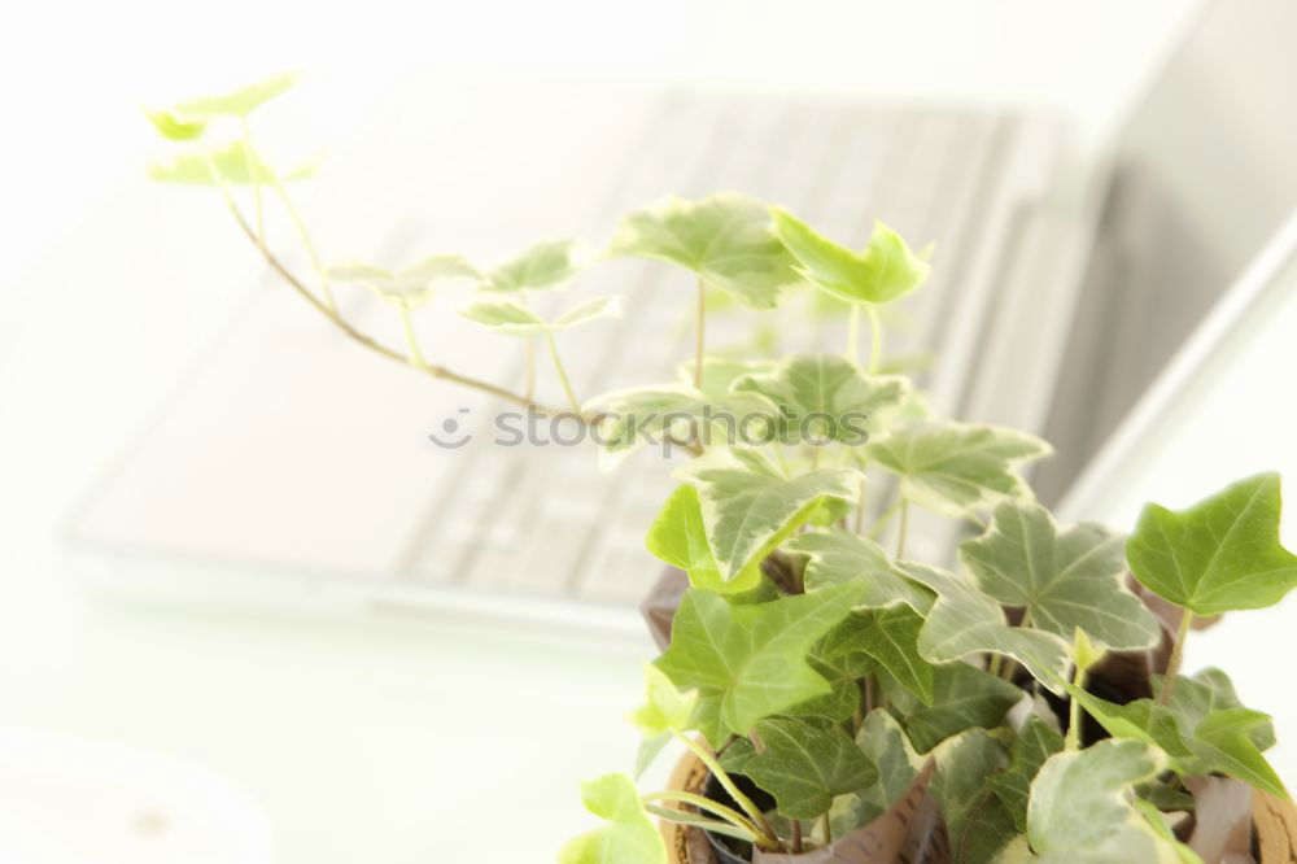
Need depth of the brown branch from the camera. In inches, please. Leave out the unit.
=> 17.7
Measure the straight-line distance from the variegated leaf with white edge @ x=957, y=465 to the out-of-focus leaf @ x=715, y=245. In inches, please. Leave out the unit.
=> 3.0
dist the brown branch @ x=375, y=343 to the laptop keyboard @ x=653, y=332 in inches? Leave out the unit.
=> 13.3
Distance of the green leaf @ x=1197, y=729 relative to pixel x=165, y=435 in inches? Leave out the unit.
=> 17.7
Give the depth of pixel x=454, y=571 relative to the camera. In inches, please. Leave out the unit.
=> 25.4
